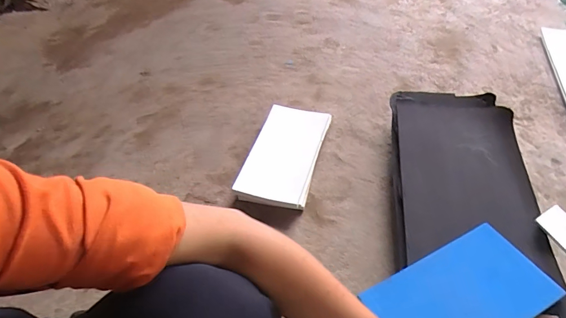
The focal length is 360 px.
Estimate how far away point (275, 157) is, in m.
0.850
